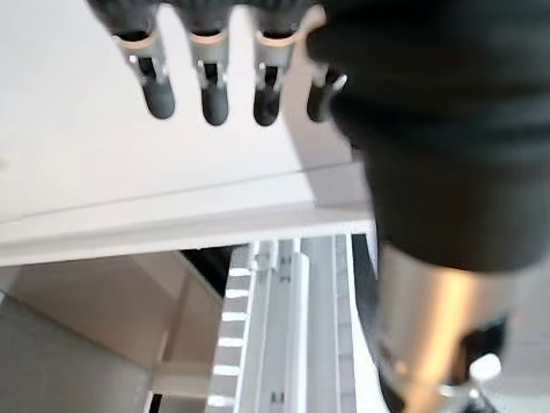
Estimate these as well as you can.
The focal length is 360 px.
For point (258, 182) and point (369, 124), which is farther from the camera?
I'd go with point (258, 182).
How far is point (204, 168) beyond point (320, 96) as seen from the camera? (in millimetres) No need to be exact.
Approximately 239 mm.
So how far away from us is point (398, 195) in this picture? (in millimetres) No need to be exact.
Looks like 73 mm.
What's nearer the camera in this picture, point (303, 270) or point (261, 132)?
Point (261, 132) is closer to the camera.
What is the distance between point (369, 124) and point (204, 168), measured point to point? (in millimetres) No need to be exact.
It comes to 353 mm.
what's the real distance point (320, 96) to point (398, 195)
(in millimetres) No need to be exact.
About 107 mm, straight-line.
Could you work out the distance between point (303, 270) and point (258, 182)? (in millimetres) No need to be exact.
Roughly 155 mm in a straight line.
